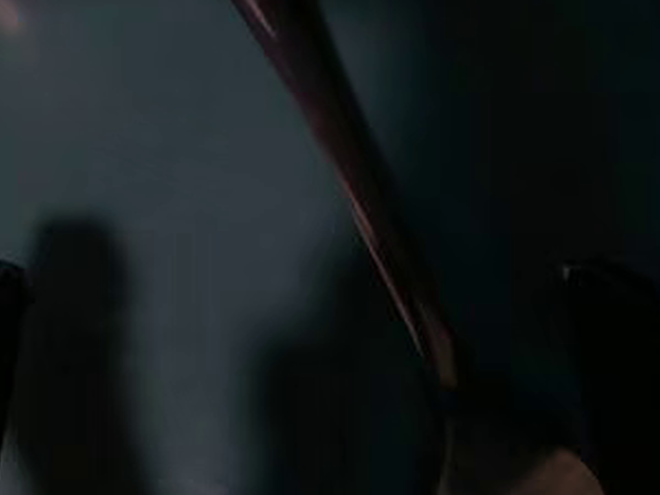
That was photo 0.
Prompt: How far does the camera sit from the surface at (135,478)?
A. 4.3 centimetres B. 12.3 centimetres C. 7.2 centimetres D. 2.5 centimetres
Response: B

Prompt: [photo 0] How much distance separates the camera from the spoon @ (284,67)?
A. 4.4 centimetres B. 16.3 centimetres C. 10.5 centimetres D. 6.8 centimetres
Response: C

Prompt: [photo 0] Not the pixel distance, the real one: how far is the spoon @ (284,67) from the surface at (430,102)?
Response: 2.7 centimetres

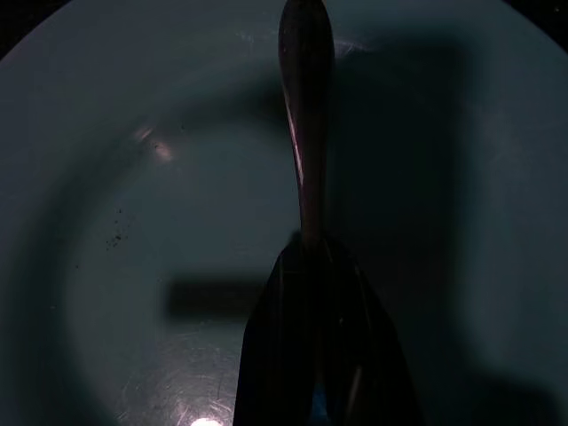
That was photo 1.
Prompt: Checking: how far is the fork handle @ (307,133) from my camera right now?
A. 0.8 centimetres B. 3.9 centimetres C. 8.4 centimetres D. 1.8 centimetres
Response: C

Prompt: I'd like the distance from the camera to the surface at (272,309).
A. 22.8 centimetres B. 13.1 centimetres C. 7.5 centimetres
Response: C

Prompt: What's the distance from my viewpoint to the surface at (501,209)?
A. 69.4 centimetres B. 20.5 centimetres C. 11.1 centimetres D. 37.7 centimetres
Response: C

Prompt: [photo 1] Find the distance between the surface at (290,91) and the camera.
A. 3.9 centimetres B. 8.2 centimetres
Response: B

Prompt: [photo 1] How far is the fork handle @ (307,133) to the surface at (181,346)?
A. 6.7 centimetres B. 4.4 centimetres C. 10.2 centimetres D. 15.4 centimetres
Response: A

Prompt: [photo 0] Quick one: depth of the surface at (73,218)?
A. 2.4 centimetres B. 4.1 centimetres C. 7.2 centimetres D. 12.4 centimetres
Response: D

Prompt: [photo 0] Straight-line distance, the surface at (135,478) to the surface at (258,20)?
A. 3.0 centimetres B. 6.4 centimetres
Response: B

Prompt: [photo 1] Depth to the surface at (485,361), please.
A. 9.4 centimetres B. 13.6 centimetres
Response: A

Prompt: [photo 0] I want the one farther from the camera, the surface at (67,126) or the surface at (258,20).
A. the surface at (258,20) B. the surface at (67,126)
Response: B

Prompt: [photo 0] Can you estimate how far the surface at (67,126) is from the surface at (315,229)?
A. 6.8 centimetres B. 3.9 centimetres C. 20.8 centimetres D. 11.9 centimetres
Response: B

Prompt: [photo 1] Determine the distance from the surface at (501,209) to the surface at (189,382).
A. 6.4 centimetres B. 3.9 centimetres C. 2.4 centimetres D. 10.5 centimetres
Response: D

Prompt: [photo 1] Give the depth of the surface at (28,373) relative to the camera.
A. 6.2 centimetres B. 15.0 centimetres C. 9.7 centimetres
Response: C

